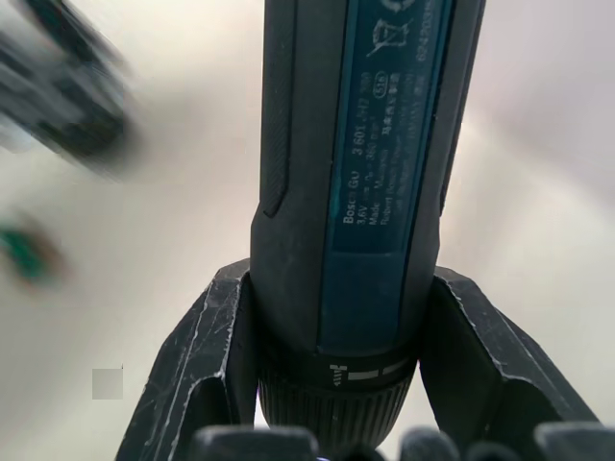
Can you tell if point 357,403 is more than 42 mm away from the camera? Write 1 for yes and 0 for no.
1

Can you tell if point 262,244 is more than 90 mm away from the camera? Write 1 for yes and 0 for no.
0

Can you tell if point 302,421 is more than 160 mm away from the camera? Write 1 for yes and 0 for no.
0

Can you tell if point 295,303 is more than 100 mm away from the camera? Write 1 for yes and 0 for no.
0

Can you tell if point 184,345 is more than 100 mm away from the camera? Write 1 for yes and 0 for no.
0

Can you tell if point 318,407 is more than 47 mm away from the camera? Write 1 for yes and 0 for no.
1

